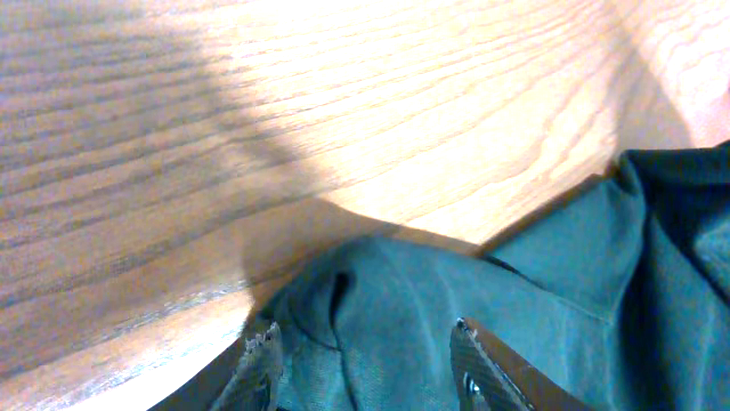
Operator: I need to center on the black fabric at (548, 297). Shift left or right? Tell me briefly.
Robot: Going by the photo, right.
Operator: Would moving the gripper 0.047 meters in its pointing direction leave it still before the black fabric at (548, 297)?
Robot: yep
